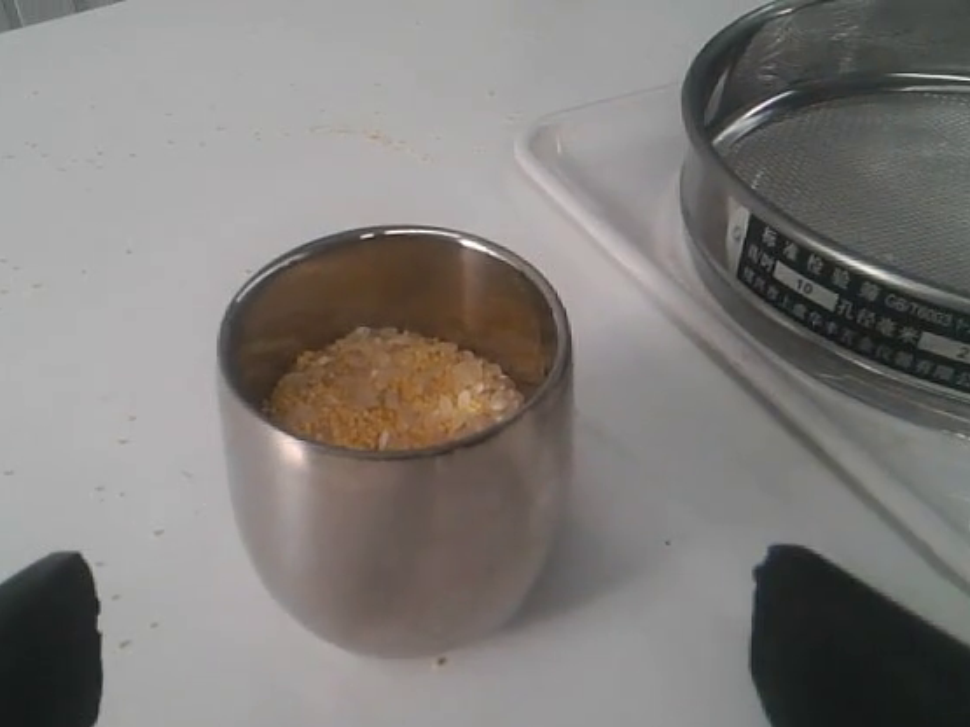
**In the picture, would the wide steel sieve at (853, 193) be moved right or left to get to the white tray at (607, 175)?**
left

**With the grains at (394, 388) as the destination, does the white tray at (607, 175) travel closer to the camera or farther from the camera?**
closer

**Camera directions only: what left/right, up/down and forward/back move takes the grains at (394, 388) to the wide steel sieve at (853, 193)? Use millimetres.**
166 mm right; 71 mm up; 129 mm forward

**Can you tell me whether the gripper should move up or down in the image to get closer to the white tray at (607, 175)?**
up

